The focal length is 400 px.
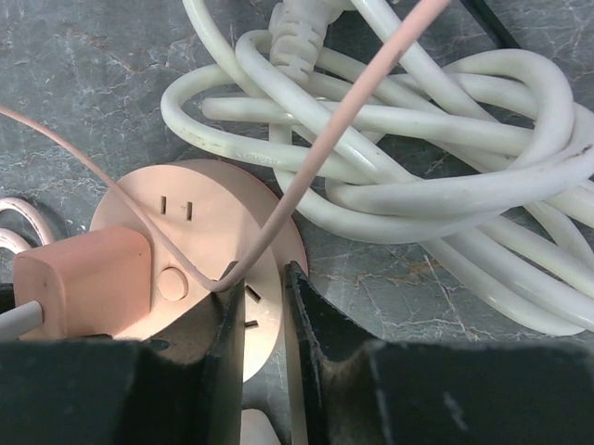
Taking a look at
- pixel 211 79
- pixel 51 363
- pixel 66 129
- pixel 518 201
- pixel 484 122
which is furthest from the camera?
pixel 66 129

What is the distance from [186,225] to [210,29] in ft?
0.23

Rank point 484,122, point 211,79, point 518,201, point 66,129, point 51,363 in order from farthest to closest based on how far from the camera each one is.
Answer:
point 66,129 → point 211,79 → point 484,122 → point 518,201 → point 51,363

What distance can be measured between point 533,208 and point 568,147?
0.06 metres

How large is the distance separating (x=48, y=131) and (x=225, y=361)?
198 mm

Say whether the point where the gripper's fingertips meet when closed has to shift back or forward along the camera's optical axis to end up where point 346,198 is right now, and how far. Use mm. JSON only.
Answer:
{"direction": "back", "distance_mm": 45}

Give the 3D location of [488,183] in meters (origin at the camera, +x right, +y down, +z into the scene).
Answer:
(0.037, -0.008, 0.079)

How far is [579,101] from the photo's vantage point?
0.13m

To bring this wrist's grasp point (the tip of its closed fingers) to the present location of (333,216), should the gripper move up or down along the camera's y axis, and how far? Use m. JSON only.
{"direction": "up", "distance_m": 0.019}

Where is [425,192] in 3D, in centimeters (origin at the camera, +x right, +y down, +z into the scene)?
(2.7, -0.6, 8.7)

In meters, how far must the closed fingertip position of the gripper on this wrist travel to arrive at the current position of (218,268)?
0.02

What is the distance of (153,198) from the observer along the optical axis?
0.16 m

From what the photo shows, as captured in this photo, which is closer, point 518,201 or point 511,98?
point 518,201

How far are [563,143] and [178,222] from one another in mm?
125

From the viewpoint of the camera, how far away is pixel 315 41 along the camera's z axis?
12.8 centimetres

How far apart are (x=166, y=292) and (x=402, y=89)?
0.386 ft

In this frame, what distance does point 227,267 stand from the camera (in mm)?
148

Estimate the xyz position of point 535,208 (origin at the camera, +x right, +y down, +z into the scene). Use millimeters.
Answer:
(76, -5, 132)

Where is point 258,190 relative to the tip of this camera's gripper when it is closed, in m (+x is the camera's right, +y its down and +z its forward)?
(-0.004, -0.030, 0.013)

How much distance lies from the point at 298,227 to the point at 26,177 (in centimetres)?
17.4

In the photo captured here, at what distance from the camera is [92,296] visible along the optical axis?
137 millimetres

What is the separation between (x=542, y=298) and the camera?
99mm

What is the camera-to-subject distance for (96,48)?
19.1 cm

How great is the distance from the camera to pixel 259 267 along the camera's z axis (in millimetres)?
146

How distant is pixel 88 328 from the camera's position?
137 millimetres

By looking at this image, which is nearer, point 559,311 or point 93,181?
point 559,311

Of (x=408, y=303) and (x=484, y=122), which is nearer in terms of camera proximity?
(x=484, y=122)
